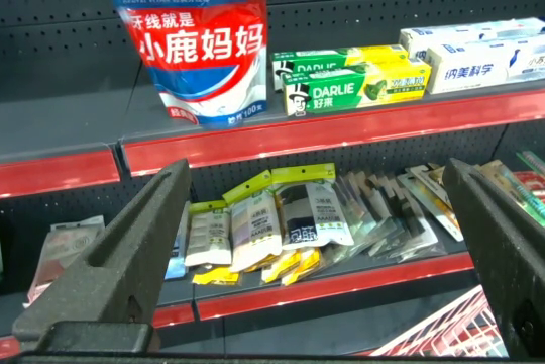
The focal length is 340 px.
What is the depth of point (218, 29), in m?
0.337
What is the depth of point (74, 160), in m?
0.383
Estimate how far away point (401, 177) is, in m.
0.878
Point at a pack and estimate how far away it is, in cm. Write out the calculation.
Position in the image: (197, 36)
Opposite edges: (144, 64), (265, 64)
Apparent size = 265 - 144 = 121 px
Real size ~ 13.0 cm
Depth = focal length * real size / apparent size = 340 * 13.0 / 121 = 36.5 cm
